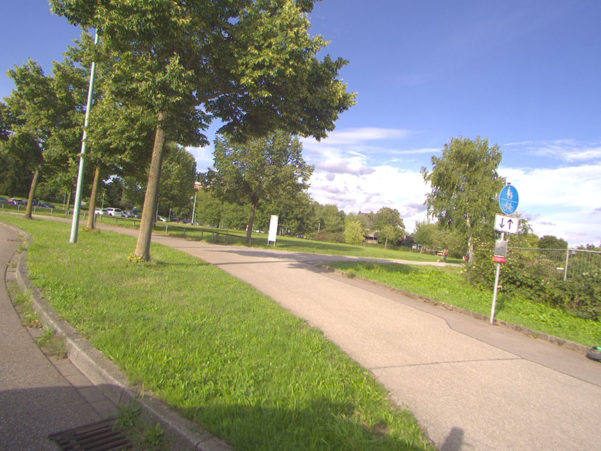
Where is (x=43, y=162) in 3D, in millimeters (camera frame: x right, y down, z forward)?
(-16937, -4005, 24916)

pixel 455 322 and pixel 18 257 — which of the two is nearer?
pixel 455 322

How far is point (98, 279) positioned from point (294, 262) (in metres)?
9.16

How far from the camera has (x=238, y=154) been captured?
70.5ft

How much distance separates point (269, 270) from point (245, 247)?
926cm

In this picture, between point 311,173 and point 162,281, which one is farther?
point 311,173

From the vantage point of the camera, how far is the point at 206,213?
231 feet

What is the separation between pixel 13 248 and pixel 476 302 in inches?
522

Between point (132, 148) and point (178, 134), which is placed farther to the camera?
point (132, 148)

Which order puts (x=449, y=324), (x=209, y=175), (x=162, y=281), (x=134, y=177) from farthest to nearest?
(x=209, y=175)
(x=134, y=177)
(x=162, y=281)
(x=449, y=324)

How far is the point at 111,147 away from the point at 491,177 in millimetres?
31515

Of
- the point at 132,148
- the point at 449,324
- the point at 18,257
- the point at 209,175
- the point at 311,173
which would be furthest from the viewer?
the point at 311,173

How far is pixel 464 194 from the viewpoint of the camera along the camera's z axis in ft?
103

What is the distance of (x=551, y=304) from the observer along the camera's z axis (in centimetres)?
1088

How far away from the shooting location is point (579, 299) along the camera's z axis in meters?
10.5

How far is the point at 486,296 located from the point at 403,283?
266 centimetres

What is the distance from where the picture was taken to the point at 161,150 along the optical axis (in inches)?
389

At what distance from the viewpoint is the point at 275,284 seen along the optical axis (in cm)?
945

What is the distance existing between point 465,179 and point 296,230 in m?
28.3

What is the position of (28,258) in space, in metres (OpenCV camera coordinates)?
(-6.26, 0.73, 8.68)

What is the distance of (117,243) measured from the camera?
1563cm

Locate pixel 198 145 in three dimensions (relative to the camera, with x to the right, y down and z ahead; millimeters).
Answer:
(-2381, -1781, 8738)

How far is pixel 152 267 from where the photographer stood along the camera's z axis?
9.39m
